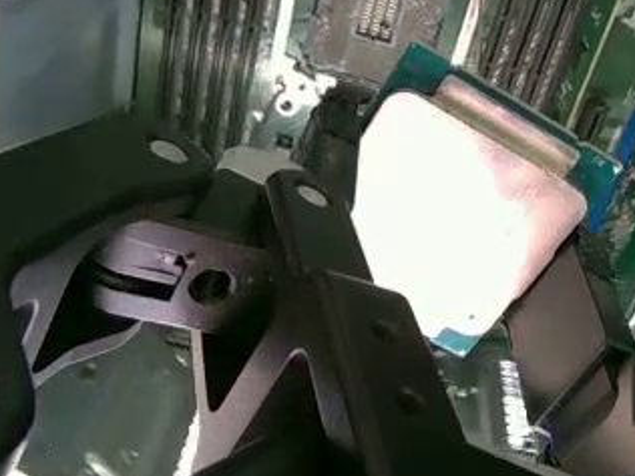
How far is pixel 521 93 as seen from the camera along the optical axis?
0.319m

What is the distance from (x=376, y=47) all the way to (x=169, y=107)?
0.091 metres

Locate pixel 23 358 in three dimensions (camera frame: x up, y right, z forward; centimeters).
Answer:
(-1.0, -2.5, 7.1)

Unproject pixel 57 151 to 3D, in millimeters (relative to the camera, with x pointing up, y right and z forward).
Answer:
(10, -30, 97)

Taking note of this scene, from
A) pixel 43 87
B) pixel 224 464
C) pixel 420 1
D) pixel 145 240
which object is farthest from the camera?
pixel 420 1

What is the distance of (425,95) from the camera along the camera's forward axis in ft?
0.439

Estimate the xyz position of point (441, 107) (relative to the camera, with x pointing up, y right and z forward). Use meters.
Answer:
(0.022, 0.021, 0.133)

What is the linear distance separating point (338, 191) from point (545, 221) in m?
0.045

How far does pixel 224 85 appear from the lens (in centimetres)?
33.5

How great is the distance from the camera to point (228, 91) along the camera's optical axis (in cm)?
33.6

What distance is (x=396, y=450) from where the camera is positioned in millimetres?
71

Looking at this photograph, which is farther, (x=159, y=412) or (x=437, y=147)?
(x=159, y=412)

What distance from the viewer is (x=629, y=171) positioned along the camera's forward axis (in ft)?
1.031

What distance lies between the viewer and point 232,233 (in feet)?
0.347

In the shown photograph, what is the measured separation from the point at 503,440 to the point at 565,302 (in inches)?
8.33

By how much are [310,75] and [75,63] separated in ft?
0.319

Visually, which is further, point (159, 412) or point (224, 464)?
point (159, 412)

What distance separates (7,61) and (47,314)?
13.9 cm

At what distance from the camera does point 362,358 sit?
0.080 m

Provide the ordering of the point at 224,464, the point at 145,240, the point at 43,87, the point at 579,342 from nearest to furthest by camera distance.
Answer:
the point at 224,464, the point at 145,240, the point at 579,342, the point at 43,87

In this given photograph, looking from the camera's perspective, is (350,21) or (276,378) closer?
(276,378)

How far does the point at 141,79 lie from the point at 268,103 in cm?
5.3

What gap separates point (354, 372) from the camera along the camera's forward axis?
0.257 ft
